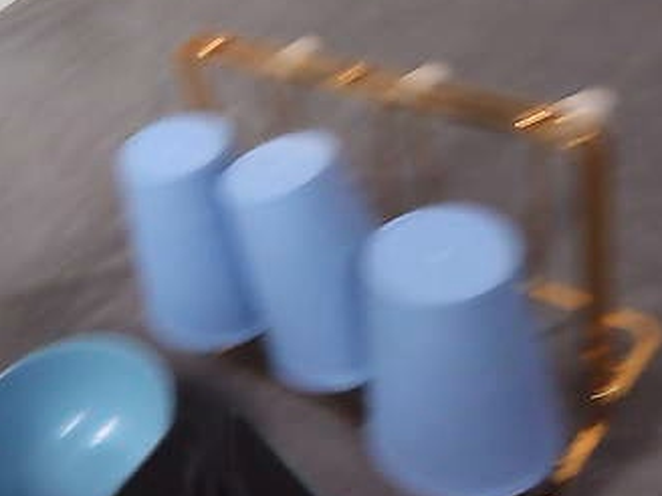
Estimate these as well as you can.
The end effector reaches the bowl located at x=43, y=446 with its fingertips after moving 91 mm left, 226 mm down and 325 mm forward.
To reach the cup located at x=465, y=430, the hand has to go right.
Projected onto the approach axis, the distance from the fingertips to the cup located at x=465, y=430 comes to 204 mm.
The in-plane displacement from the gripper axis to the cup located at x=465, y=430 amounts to 103 mm right and 135 mm down.
